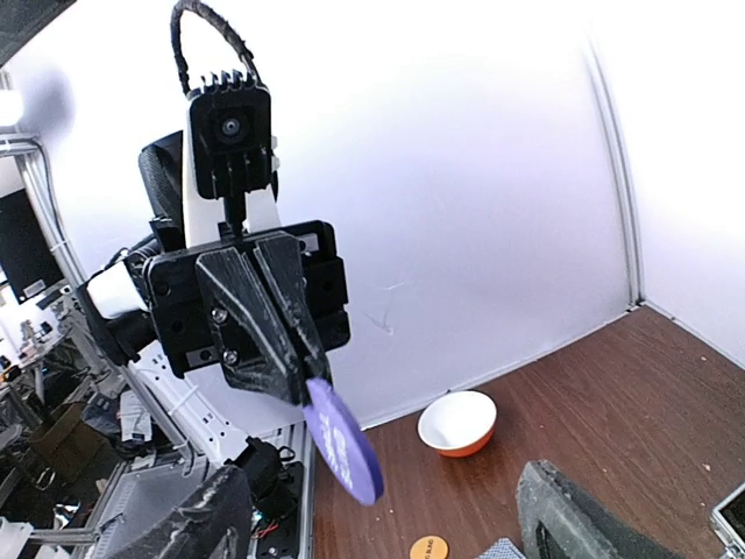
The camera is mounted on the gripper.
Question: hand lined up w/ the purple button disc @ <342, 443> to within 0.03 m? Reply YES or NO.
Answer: YES

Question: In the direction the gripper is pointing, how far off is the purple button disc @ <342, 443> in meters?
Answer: 0.019

